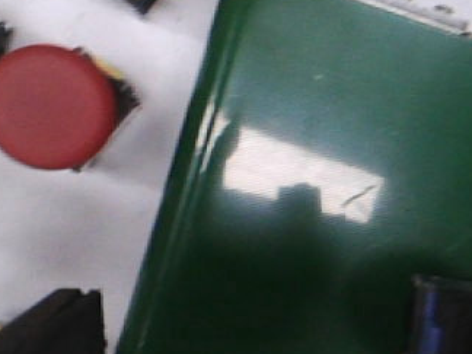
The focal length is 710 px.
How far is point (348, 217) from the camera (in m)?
0.23
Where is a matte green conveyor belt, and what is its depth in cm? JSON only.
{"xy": [369, 147], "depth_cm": 23.3}
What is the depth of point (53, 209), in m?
0.29
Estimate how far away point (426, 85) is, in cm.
23.4
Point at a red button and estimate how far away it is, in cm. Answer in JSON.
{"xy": [48, 98], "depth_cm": 21.4}
